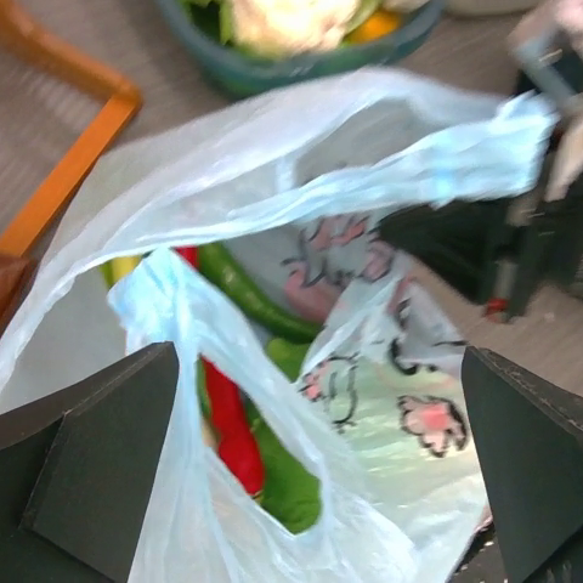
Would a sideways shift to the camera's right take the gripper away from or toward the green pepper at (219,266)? away from
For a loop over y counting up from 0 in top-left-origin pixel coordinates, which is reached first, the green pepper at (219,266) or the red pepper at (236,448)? the green pepper
